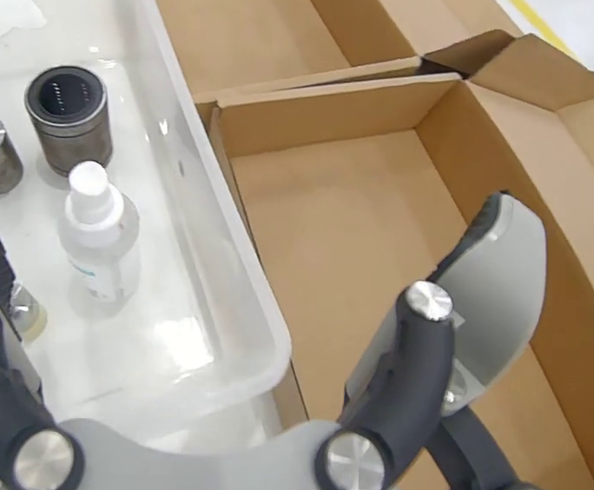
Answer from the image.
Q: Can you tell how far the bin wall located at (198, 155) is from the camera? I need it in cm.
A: 22.1
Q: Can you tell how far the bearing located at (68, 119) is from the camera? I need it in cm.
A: 22.7
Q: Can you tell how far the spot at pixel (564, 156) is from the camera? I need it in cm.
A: 40.9
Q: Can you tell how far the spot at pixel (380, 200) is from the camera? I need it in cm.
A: 35.8
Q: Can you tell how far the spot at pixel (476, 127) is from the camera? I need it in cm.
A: 34.4
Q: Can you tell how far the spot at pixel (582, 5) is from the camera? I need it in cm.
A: 186.5
